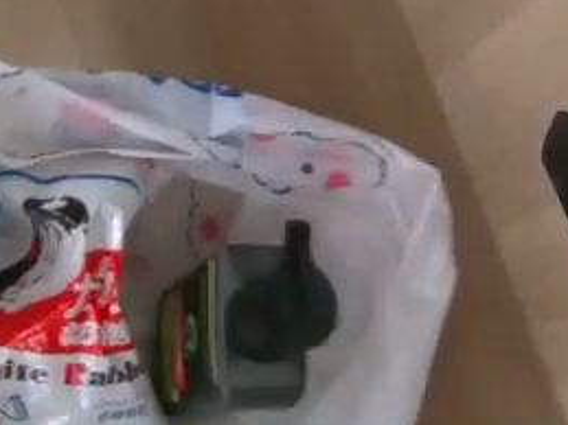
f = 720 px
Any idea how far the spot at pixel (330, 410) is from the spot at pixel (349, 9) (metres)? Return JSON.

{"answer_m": 0.266}

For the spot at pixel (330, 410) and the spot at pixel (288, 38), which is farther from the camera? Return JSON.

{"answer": "spot at pixel (288, 38)"}

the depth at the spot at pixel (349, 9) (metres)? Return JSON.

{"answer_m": 0.471}

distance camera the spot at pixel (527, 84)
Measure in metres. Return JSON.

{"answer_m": 0.412}

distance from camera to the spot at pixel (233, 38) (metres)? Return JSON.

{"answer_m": 0.432}

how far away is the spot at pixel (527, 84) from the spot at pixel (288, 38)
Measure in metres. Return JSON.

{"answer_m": 0.141}

